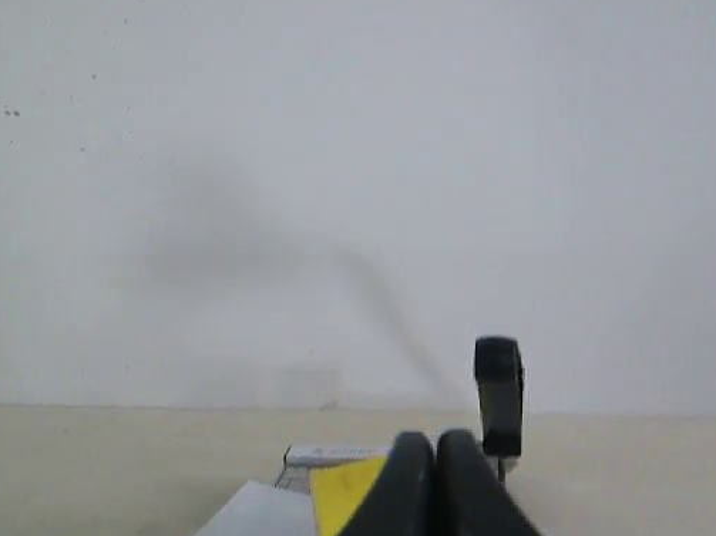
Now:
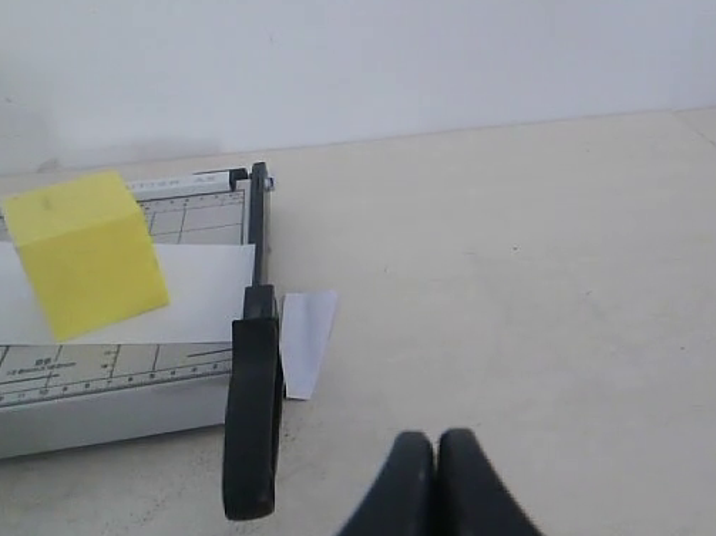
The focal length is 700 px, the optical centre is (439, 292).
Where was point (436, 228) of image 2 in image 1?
[673, 535]
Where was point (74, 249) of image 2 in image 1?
hidden
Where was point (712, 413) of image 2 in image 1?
out of view
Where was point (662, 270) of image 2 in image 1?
out of view
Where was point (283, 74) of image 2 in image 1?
[536, 355]
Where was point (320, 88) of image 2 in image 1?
[567, 369]
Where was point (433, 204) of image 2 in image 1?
[670, 505]
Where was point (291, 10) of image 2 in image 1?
[552, 305]
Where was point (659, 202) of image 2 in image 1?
out of view
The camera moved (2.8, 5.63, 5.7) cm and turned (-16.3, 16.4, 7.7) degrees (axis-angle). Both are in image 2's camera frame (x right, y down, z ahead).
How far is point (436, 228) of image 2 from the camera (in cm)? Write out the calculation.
Match in image 1: (673, 535)
Lens distortion: small
With the camera's turn undone = (673, 535) rotated by (16.3, -16.4, -7.7) degrees = (472, 302)
Parallax in y = 302 − 228 = 74 px
Pixels from centre = 302 − 292 = 10 px
Depth = (focal length × move down − pixels from centre × move ahead) / parallax = (700 × 5.63 − 10 × 5.7) / 74 = (3941 − 57) / 74 = 3884 / 74 = 52.5 cm
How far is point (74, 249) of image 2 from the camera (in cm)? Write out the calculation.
Match in image 1: hidden, so can't triangulate
Depth by eye ≈ 35.2 cm
